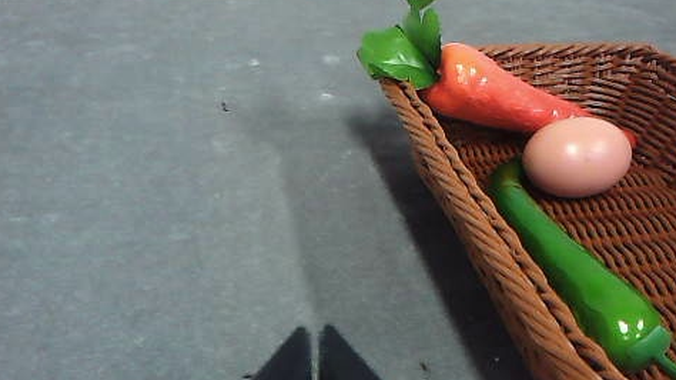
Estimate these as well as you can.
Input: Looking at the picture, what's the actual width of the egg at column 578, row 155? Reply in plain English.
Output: About 6cm across.
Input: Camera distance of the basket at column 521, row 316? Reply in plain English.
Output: Maybe 22cm.
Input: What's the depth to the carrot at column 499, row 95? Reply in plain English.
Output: 38cm.
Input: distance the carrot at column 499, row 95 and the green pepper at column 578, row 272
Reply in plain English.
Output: It comes to 14cm.
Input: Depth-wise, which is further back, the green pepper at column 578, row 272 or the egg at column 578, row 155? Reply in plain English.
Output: The egg is further.
